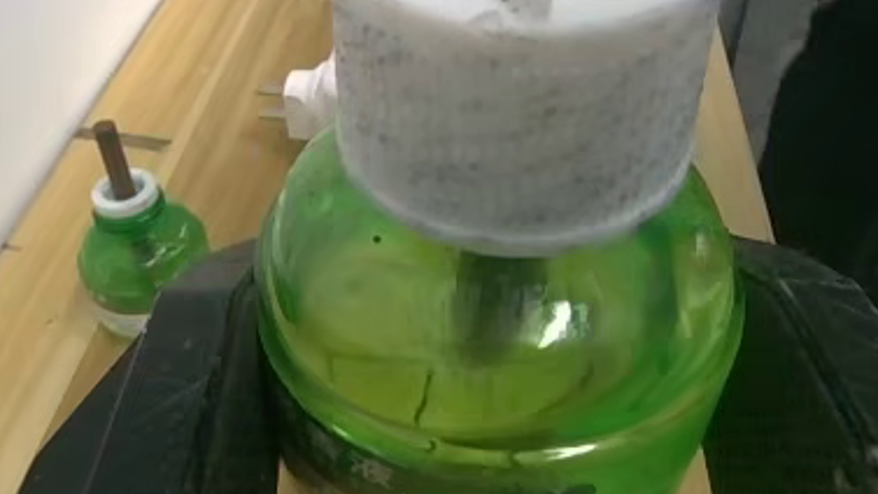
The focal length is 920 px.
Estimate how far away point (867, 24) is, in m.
0.877
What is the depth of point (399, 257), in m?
0.068
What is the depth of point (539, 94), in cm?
5.6
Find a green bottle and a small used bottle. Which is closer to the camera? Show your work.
Green bottle: pixel (590, 341), depth ~ 6.7 cm
Small used bottle: pixel (145, 236), depth ~ 29.9 cm
Compare the depths: 6.7 < 29.9
Answer: green bottle
